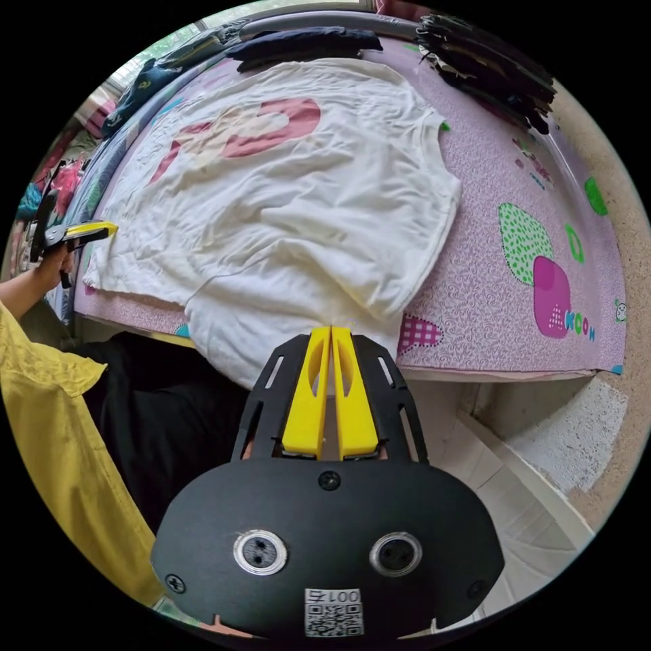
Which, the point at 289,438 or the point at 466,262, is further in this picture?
the point at 466,262

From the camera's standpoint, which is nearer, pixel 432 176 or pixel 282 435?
pixel 282 435

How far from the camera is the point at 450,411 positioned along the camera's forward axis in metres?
1.010

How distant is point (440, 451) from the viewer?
3.426 feet

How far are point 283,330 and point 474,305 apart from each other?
23.9 cm

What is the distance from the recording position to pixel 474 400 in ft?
3.038

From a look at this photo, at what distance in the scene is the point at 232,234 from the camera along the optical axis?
0.207m

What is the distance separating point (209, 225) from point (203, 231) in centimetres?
1.2

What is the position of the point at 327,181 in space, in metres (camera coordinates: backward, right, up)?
(-0.194, 0.000, 0.188)

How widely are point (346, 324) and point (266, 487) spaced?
0.551 ft

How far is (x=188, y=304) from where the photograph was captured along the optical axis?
213 mm

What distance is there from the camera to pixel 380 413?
6.8cm

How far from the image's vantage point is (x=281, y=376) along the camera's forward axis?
0.083 meters

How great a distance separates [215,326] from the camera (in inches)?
8.51

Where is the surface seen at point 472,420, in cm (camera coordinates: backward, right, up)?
(-89.0, 89.3, -54.1)

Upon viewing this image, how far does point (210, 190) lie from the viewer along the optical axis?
20.7 cm

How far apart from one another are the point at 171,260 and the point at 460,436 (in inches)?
64.13

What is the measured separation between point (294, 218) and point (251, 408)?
0.677 ft

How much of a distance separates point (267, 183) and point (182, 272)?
0.168m

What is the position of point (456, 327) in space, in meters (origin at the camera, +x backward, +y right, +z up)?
(-0.204, 0.158, 0.006)

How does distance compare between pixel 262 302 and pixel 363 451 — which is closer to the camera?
pixel 363 451
